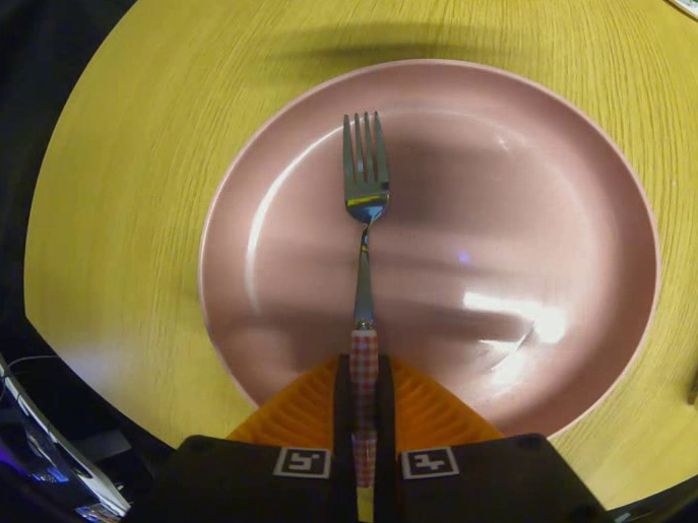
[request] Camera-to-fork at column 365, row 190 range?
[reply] roughly 148 mm
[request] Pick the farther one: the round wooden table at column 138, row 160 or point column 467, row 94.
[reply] the round wooden table at column 138, row 160
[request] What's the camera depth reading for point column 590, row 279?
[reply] roughly 125 mm
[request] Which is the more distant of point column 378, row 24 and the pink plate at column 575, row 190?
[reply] point column 378, row 24
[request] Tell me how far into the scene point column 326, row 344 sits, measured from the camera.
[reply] roughly 153 mm
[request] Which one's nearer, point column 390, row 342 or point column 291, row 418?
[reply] point column 291, row 418
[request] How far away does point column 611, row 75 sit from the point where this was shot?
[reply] roughly 119 mm
